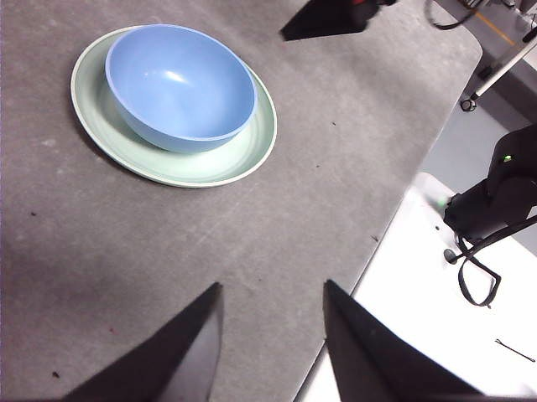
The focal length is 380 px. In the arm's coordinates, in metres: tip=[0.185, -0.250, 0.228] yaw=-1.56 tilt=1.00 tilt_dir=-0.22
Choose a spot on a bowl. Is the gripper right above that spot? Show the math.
Bowl: at (180, 84)
Going straight down, the gripper lands at: (182, 390)
Gap right in the picture ≈ -0.046 m
Gap up in the picture ≈ 0.292 m
Picture right, in the arm's axes = (cos(yaw), sin(yaw)) = (cos(-1.56), sin(-1.56)) = (0.011, -1.000)
Picture up, in the arm's axes = (-sin(yaw), cos(yaw)) = (1.000, 0.011)
Move = gap right · picture right + gap up · picture up = -0.046 · (0.011, -1.000) + 0.292 · (1.000, 0.011) = (0.291, 0.049) m
Goal = tip + move = (0.185, -0.250) + (0.291, 0.049) = (0.476, -0.201) m
Distance to move = √(0.291² + 0.049²) = 0.295 m
Lined up (within 0.02 m)? 0.295 ≥ 0.02, so no
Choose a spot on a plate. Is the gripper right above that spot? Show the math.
Plate: at (244, 154)
Going straight down, the gripper lands at: (182, 390)
Gap right in the picture ≈ 0.032 m
Gap up in the picture ≈ 0.228 m
Picture right, in the arm's axes = (cos(yaw), sin(yaw)) = (cos(-1.56), sin(-1.56)) = (0.011, -1.000)
Picture up, in the arm's axes = (-sin(yaw), cos(yaw)) = (1.000, 0.011)
Move = gap right · picture right + gap up · picture up = 0.032 · (0.011, -1.000) + 0.228 · (1.000, 0.011) = (0.228, -0.029) m
Goal = tip + move = (0.185, -0.250) + (0.228, -0.029) = (0.413, -0.279) m
Distance to move = √(0.228² + (-0.029)²) = 0.230 m
Lined up (within 0.02 m)? 0.230 ≥ 0.02, so no
